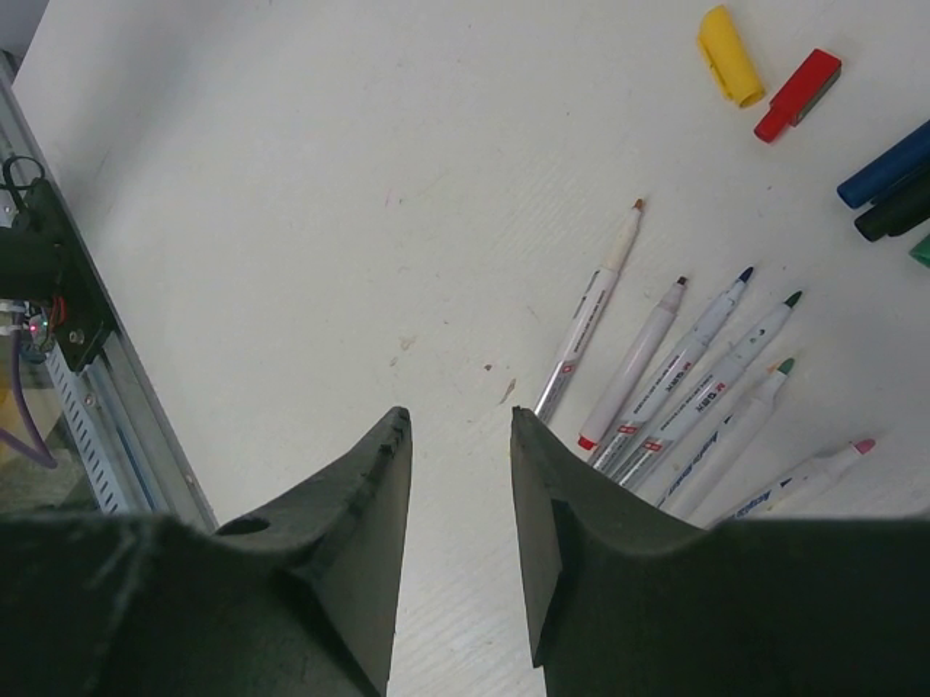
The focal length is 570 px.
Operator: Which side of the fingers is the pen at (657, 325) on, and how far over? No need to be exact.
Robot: Right 8 cm
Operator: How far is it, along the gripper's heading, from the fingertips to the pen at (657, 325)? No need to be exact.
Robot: 8 cm
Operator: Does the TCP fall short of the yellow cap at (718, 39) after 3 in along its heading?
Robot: Yes
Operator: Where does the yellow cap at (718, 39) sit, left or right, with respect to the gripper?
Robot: Right
